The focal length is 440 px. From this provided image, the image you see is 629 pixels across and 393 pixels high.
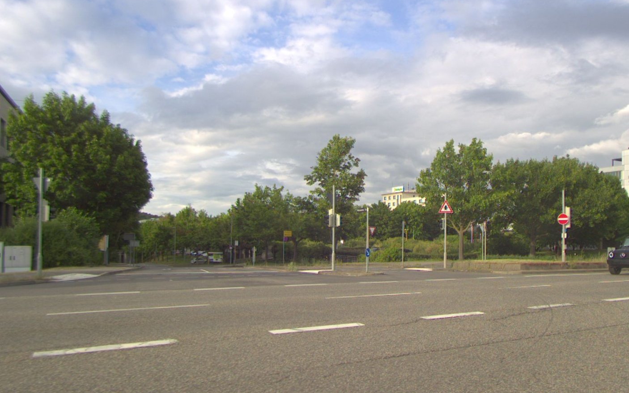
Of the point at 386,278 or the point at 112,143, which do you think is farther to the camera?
the point at 112,143

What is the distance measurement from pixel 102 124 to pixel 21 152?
5627 millimetres

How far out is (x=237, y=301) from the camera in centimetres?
962

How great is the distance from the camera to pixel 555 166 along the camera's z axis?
4501 centimetres

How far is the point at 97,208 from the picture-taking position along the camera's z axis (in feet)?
116

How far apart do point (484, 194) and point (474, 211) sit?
70.9 inches

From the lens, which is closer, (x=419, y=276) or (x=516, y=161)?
(x=419, y=276)

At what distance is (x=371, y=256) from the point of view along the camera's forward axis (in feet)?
144

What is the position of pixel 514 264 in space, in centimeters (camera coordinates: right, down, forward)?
(1030, 332, 2179)

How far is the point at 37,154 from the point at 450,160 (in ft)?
106

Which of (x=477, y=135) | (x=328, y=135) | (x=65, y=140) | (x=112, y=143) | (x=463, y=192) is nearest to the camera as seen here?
(x=65, y=140)

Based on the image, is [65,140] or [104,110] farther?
[104,110]

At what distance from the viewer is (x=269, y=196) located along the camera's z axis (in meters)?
65.2

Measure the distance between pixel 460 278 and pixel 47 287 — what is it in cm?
1329

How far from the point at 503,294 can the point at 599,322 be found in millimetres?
3817

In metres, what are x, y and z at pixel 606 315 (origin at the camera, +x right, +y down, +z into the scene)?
(5.34, 2.08, 7.55)

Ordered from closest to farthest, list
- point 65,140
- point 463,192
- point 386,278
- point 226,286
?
point 226,286, point 386,278, point 65,140, point 463,192

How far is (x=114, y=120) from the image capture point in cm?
3868

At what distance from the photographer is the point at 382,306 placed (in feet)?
28.9

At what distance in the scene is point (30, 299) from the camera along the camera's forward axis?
399 inches

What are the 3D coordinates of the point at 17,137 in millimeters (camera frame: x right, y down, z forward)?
(-22065, -4201, 35002)

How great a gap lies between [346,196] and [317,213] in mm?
4153

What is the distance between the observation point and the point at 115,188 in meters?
34.7
